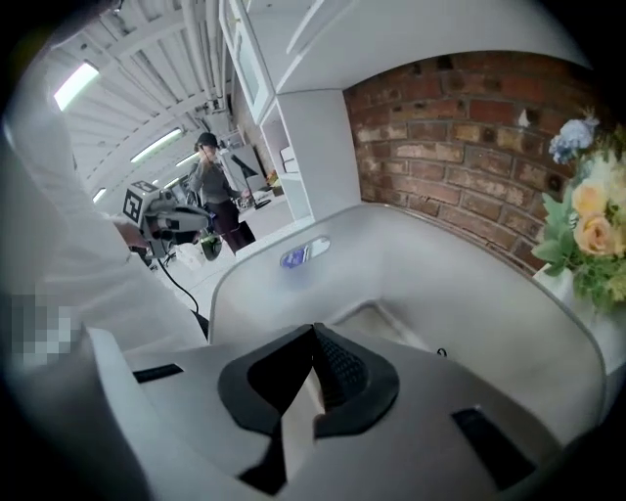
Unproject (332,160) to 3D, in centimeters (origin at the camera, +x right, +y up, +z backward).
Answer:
(6.3, 30.3, -44.5)

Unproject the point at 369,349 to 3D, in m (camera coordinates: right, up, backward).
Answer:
(0.030, -0.052, -0.068)

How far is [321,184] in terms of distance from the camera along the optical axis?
1.540ft

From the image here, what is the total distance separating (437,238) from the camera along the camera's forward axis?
0.465ft

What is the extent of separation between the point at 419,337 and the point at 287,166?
28.91 inches

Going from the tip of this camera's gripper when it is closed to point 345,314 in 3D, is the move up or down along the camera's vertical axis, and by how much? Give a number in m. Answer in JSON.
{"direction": "down", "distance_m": 0.092}

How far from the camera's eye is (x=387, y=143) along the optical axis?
1.337 feet

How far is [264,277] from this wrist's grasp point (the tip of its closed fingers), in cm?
12.0

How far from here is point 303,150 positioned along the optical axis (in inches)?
15.41

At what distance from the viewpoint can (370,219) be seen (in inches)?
8.61

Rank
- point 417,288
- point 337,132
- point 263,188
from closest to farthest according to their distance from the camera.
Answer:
1. point 417,288
2. point 337,132
3. point 263,188

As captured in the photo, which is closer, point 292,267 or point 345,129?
point 292,267

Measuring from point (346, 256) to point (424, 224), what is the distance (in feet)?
0.441

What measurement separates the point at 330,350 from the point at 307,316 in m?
0.207

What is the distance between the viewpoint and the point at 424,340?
220mm

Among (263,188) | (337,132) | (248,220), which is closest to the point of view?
(337,132)

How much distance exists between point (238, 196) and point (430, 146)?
1545 millimetres

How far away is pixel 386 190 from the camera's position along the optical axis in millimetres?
529

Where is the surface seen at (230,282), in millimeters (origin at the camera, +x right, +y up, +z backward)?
(-105, -38, -173)

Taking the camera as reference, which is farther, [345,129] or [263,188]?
[263,188]

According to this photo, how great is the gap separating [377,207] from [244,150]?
9.073 feet

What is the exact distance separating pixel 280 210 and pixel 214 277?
1610mm

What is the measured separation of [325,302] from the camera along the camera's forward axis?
286 millimetres

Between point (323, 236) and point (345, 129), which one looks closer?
point (323, 236)

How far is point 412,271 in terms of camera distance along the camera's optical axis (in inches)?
8.10

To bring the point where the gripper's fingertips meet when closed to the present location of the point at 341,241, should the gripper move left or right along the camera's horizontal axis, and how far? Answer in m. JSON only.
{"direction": "right", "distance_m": 0.054}

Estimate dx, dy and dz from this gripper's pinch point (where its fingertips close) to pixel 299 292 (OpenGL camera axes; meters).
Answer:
(-0.016, -0.015, -0.140)
